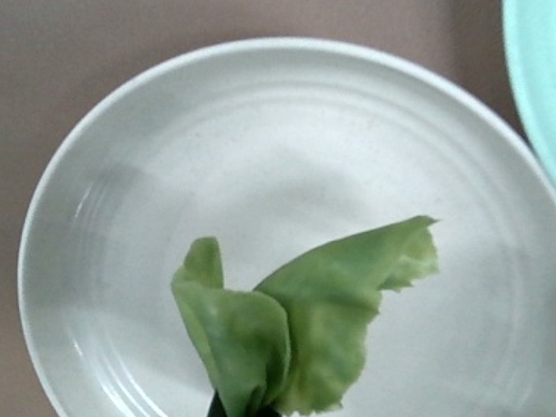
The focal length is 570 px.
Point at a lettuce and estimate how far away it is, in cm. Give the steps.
Location: (282, 344)
Edge pixels: (302, 254), (319, 412)
Apparent span = √((319 - 302)² + (412 - 254)²) = 159 px
Physical span ≈ 3.7 cm
Distance from the camera = focal length × physical span / apparent span = 570 × 3.7 / 159 = 13.3 cm
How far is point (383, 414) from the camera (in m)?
0.22
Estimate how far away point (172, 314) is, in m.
0.22
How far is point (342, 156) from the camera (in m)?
0.19
